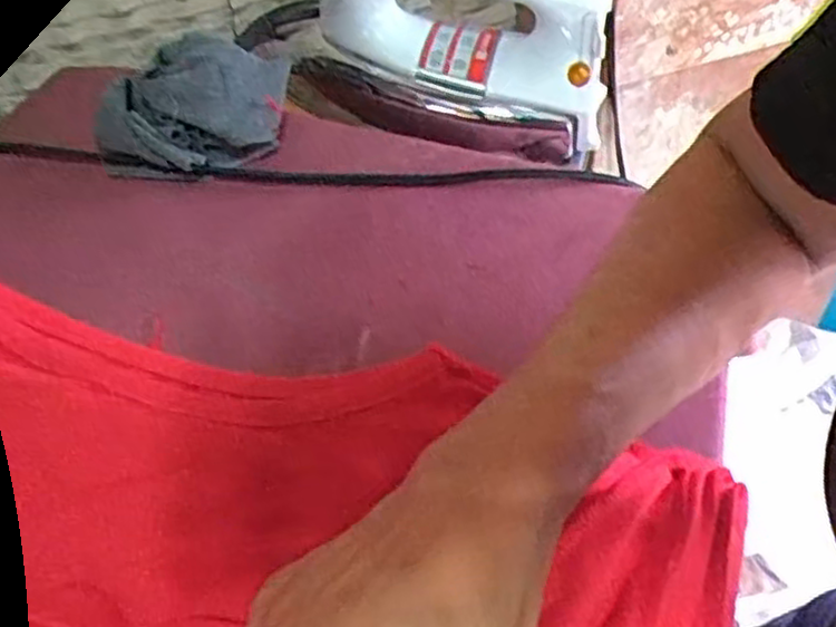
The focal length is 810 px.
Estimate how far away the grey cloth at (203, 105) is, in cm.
48.3
